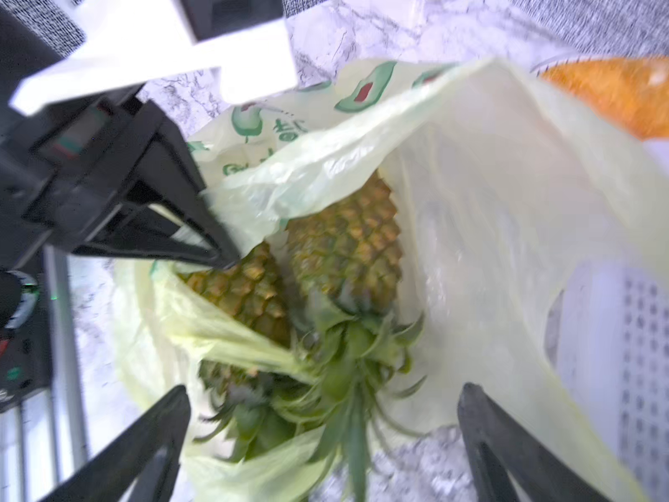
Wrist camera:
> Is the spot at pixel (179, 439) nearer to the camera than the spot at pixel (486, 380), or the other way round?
The spot at pixel (179, 439).
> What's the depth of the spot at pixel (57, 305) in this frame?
30.4 cm.
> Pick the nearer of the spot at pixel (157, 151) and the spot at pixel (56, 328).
The spot at pixel (157, 151).
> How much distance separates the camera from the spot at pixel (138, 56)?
7.9 cm.
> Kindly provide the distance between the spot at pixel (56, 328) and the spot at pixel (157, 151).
30.3 cm.
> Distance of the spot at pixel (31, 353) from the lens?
27.6 cm.
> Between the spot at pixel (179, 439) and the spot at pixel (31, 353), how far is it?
32.0 cm.
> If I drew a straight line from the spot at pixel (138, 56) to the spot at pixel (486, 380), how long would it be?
30.3 cm.
